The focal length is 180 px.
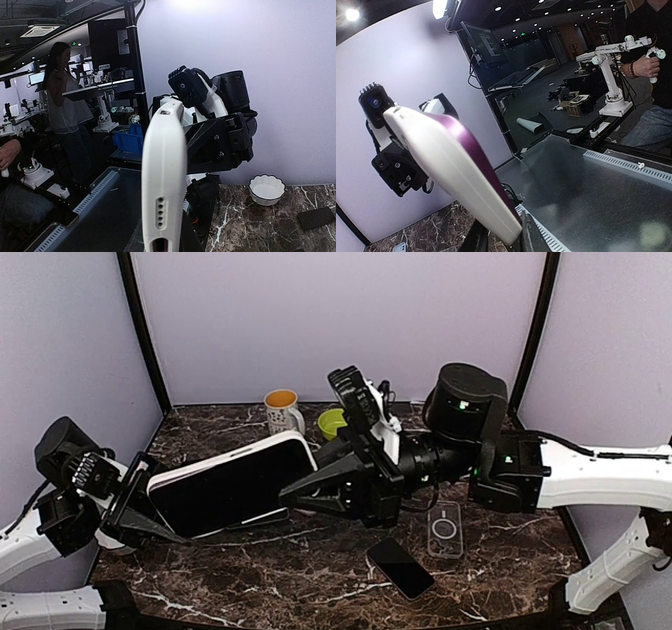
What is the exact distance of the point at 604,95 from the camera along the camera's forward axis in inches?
125.55

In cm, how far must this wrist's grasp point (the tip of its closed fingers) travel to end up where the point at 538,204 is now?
53.4

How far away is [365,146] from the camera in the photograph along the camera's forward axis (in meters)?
0.669

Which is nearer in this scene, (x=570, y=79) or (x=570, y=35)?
(x=570, y=79)

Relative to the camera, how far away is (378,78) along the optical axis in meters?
0.659

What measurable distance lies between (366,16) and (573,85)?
169.50 inches

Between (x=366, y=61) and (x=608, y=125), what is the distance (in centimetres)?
117.5

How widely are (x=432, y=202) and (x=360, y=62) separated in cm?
76.1

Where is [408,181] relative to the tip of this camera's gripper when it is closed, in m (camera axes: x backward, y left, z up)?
(-0.114, 0.120, -0.017)

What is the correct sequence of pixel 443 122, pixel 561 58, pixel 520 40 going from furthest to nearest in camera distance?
1. pixel 561 58
2. pixel 520 40
3. pixel 443 122

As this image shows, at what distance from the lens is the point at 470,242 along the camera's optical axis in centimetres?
6.4

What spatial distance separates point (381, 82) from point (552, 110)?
136.75 inches

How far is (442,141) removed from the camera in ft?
0.185

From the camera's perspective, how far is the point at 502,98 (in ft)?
2.832

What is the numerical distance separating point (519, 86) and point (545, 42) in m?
5.035

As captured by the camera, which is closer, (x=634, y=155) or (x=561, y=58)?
(x=634, y=155)

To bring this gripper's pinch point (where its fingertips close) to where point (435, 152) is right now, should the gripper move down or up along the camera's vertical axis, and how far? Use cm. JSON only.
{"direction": "up", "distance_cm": 4.6}

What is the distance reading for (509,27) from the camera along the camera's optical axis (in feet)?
15.317

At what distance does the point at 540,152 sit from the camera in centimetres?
88.0

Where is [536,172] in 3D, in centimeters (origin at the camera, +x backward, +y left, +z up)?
(-74.0, -15.8, -19.3)

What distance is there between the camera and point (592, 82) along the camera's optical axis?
309.6cm

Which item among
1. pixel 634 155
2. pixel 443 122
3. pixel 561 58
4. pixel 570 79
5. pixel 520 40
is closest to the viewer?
pixel 443 122

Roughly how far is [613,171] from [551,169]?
0.257 m

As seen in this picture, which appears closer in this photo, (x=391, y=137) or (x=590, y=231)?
(x=391, y=137)

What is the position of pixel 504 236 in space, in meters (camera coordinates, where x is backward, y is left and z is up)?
(-0.073, -0.002, -0.051)

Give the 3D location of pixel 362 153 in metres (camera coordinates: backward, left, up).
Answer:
(-0.668, 0.638, -0.124)

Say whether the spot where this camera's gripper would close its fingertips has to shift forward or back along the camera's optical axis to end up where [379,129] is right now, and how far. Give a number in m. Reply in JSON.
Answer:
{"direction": "forward", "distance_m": 0.105}
